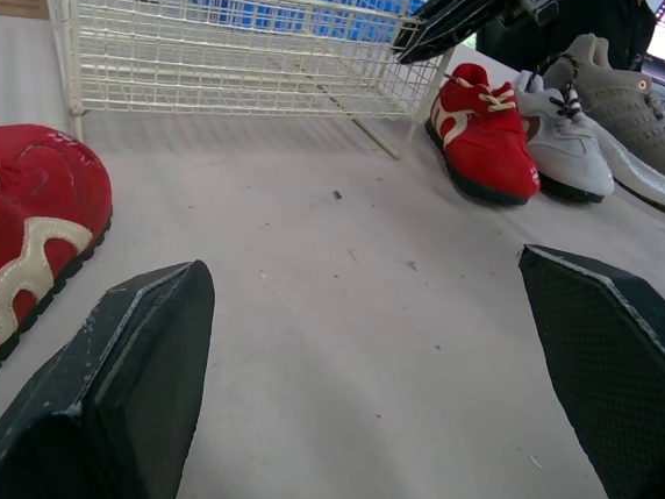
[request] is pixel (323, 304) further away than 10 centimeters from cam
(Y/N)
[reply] Y
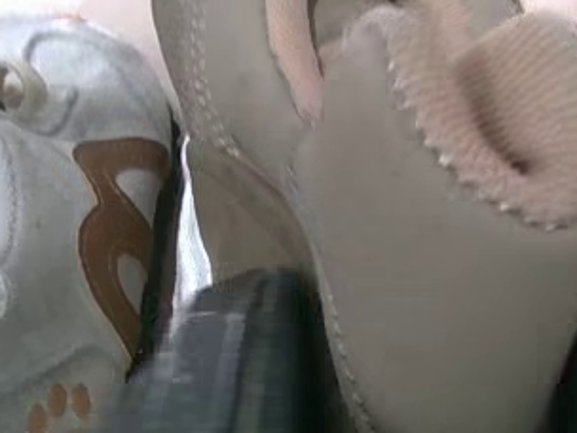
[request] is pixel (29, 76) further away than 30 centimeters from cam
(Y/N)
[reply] N
